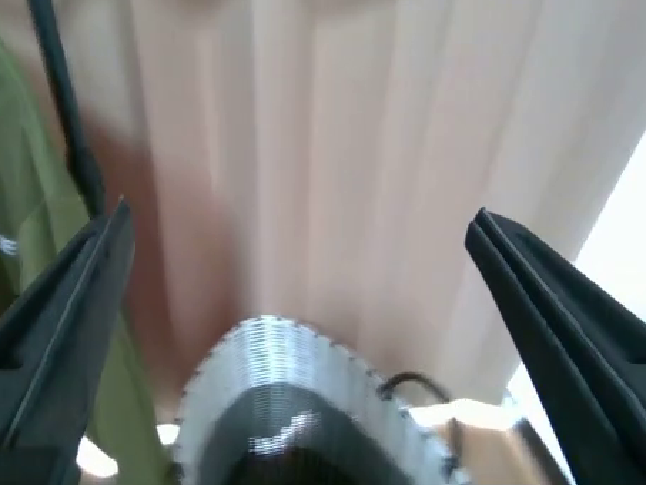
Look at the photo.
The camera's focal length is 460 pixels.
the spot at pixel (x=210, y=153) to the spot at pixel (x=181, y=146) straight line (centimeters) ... 4.3
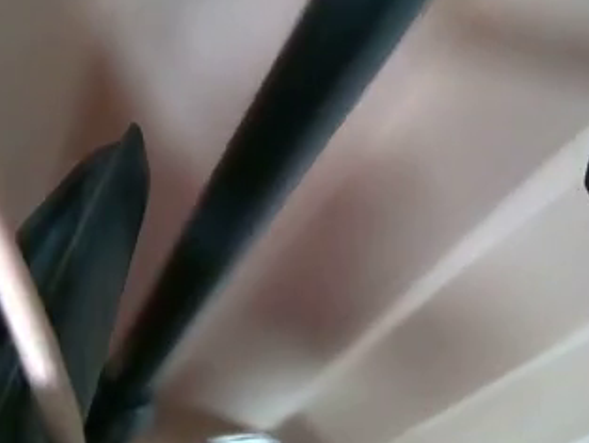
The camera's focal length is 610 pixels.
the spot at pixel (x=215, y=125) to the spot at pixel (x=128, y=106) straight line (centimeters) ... 6.3
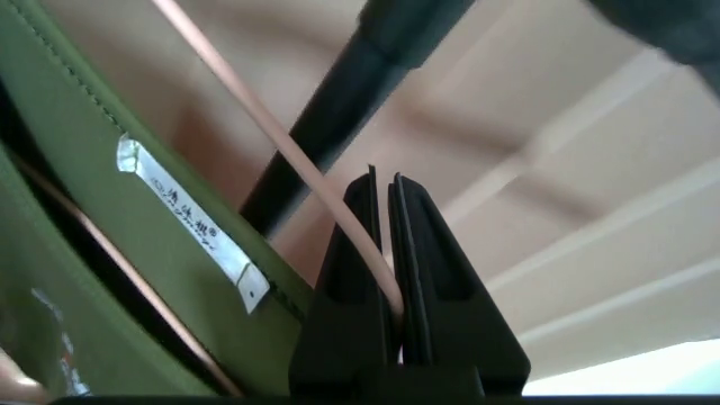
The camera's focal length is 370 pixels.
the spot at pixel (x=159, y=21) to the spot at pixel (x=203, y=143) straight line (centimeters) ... 13.8
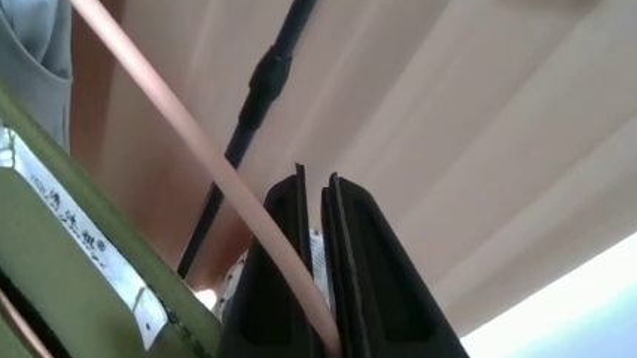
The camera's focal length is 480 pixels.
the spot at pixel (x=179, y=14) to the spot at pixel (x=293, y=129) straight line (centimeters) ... 26.9
